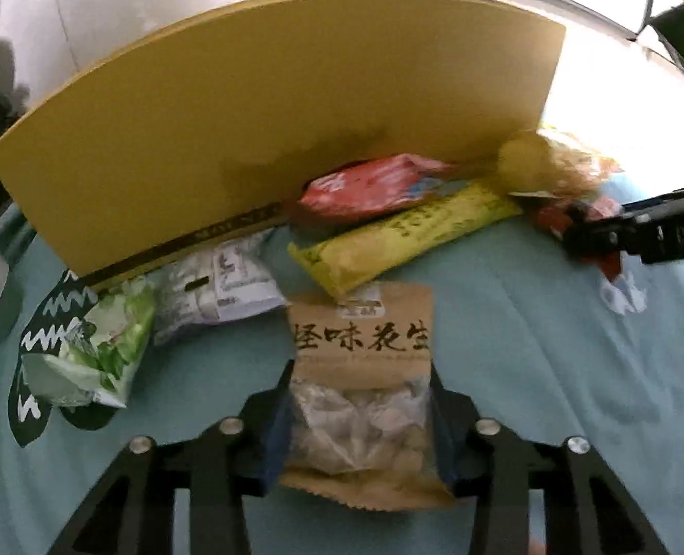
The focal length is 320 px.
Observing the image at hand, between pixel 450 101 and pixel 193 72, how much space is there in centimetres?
12.4

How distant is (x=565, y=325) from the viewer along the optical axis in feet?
0.428

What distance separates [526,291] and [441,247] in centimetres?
5.2

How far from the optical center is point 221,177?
0.452ft

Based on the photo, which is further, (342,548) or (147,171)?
(147,171)

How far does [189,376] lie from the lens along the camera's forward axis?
0.424 feet

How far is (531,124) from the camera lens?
168 mm

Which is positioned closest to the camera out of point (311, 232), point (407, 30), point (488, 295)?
point (407, 30)

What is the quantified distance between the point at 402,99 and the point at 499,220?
93 millimetres

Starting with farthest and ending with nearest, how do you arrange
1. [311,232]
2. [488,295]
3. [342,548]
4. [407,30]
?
[311,232] > [488,295] > [407,30] > [342,548]

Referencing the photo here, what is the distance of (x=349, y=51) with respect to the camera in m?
0.108

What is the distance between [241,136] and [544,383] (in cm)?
17.4

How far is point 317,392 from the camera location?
99mm

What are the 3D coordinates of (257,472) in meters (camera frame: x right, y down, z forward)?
(-0.021, 0.046, 0.064)

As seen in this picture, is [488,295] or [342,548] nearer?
[342,548]

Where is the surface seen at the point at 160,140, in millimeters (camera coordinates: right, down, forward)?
(-78, -59, 111)

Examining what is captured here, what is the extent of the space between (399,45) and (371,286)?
109 millimetres

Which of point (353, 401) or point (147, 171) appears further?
point (147, 171)

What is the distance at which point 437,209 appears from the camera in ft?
0.475

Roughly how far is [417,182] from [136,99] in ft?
0.419

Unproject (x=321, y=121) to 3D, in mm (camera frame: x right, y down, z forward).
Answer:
(-10, -71, 132)

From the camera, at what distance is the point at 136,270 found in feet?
0.525

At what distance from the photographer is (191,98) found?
0.337 ft
